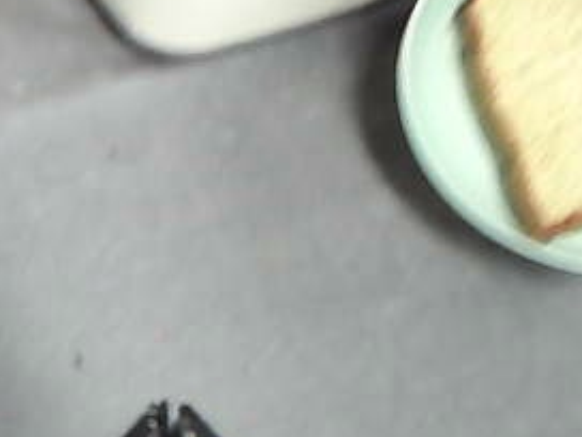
> Guess how far point (125, 249) is from the lens. [centimetres] Just the number.
48.8
> From where the camera stands, is point (18, 354) or point (401, 37) closer?
point (18, 354)
> Work out how far point (78, 163) is from the camera's viewpoint. [centimetres] Just the number.
50.9
> Find out if point (362, 78) is farther than 75 centimetres from the camera
No.
> Please report the distance between the lens and point (420, 91). [centimetres] Just the number.
54.7
> Please tell me the depth of point (568, 11) as seen from the camera. [centimetres] Just the number.
57.1
> what's the real distance point (568, 11) to point (362, 78)
[centimetres] Just the number.
11.7
